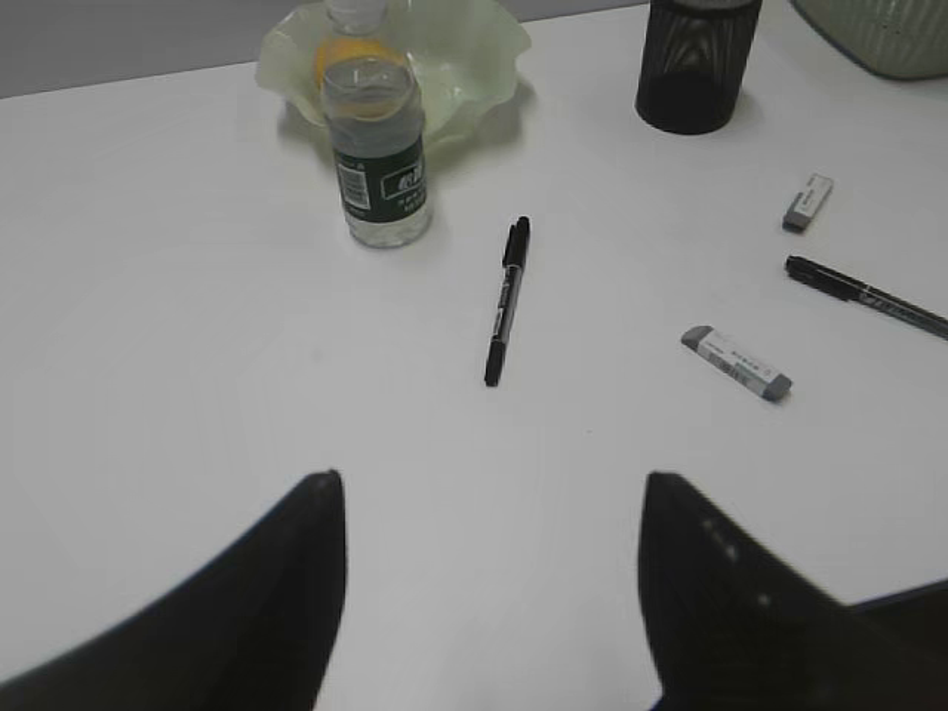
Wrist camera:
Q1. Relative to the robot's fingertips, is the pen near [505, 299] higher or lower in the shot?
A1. higher

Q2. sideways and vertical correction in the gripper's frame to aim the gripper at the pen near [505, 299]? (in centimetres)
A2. right by 1.5, down by 7.0

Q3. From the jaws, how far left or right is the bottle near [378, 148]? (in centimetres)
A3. left by 6.3

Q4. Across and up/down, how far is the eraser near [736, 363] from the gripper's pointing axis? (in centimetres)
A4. right by 14.5, down by 9.2

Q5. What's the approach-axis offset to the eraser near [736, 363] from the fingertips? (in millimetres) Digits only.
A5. 283

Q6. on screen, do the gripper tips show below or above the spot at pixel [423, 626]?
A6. above

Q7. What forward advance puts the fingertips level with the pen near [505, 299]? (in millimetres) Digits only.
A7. 333

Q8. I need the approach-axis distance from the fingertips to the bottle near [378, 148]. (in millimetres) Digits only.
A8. 350

